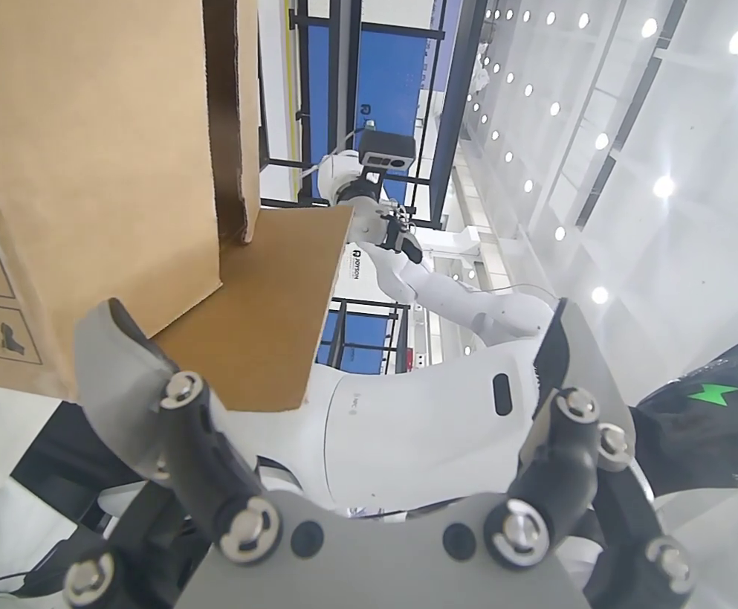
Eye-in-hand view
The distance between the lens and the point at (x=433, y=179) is 1.18 m.
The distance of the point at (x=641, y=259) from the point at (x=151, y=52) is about 4.86 m.
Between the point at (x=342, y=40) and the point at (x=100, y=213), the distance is 0.93 m.
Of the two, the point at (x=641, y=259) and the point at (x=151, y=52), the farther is the point at (x=641, y=259).
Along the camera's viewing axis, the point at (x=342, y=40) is 0.86 m out.
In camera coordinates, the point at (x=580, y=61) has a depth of 4.27 m.
